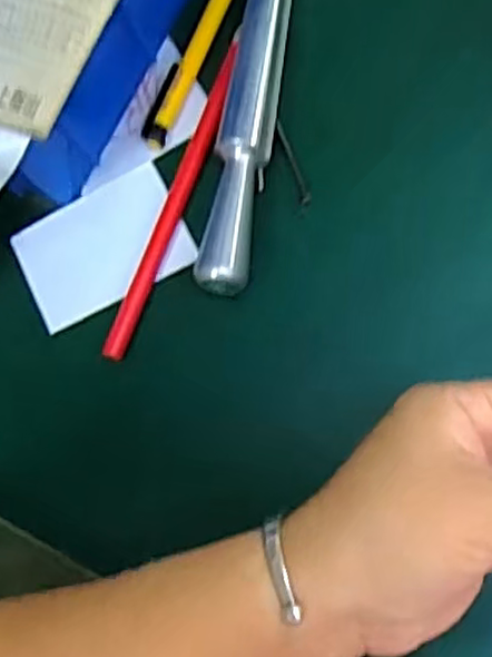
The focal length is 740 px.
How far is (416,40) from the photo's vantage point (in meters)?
0.35

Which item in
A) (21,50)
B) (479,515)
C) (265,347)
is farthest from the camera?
(265,347)

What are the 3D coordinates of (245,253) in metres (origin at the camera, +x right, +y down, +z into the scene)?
(0.001, -0.031, 0.322)

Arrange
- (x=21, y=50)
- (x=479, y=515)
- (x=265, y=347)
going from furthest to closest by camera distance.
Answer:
1. (x=265, y=347)
2. (x=21, y=50)
3. (x=479, y=515)

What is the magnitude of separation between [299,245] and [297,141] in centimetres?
4.7

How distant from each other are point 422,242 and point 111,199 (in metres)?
0.14

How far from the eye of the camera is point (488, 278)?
0.32m

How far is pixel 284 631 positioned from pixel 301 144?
21.6 centimetres

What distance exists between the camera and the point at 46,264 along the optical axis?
1.171 ft

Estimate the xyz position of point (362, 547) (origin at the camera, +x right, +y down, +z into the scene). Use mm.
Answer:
(34, 63, 208)

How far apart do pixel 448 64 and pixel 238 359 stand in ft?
0.54

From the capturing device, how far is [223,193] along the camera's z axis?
0.33 metres

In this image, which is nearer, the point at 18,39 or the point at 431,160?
the point at 18,39

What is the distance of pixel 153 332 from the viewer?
34.5cm

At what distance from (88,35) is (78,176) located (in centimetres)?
9.6

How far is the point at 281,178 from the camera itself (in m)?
0.34

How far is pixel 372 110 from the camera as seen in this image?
1.141ft

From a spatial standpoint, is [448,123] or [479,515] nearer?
[479,515]

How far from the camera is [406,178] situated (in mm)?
339

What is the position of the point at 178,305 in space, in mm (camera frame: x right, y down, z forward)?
(-29, -9, 343)

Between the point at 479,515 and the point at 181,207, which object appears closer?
the point at 479,515

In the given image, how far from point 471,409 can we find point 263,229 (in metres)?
0.14

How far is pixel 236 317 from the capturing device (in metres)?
0.34
